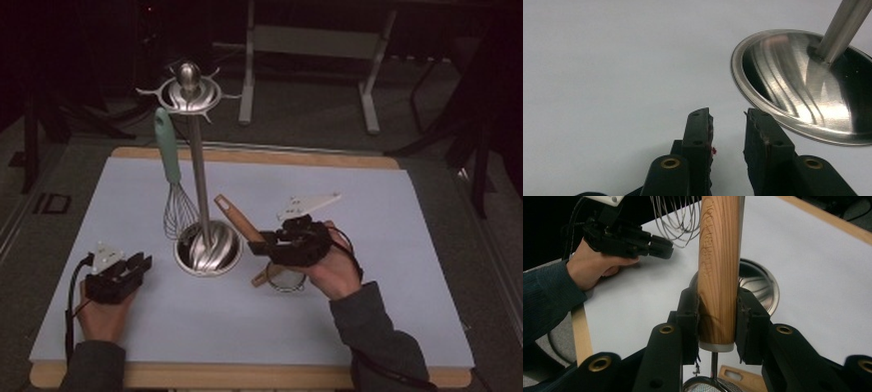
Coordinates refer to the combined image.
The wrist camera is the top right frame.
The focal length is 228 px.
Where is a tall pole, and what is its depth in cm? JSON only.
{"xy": [846, 22], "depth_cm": 15.2}
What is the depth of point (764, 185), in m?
0.076
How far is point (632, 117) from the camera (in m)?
0.148
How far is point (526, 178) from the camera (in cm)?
11.6
